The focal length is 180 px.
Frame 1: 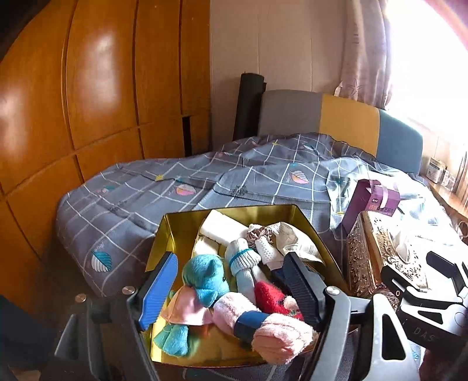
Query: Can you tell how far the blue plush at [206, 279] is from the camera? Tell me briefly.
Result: 20.9 centimeters from the camera.
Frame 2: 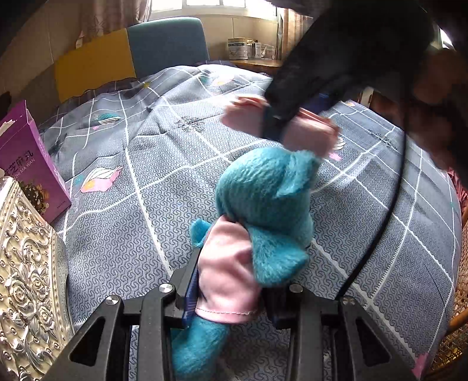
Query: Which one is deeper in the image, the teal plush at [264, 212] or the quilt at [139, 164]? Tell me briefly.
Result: That would be the quilt.
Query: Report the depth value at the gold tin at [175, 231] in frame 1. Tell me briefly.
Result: Estimated at 37.0 centimeters.
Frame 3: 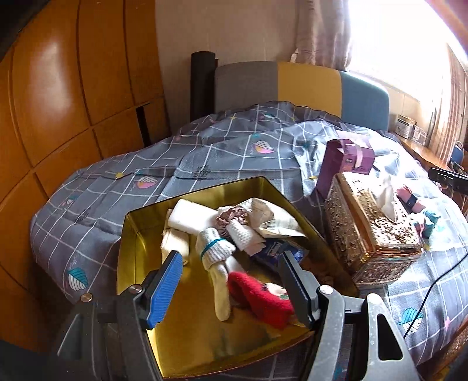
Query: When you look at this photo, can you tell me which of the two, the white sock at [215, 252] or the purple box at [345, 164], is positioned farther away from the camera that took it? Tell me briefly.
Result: That's the purple box.
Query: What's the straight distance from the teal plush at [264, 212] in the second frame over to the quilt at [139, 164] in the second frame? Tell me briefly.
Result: approx 18.4 centimeters
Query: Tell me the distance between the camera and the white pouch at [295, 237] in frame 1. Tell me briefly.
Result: Somewhere near 26.4 centimeters.
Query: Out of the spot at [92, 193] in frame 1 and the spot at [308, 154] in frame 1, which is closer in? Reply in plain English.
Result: The spot at [92, 193] in frame 1, by the look of it.
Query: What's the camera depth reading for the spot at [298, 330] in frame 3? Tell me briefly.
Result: I'd say 17.5 centimeters.
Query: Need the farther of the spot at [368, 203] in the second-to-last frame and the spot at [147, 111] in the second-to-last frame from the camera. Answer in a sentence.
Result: My answer is the spot at [147, 111] in the second-to-last frame.
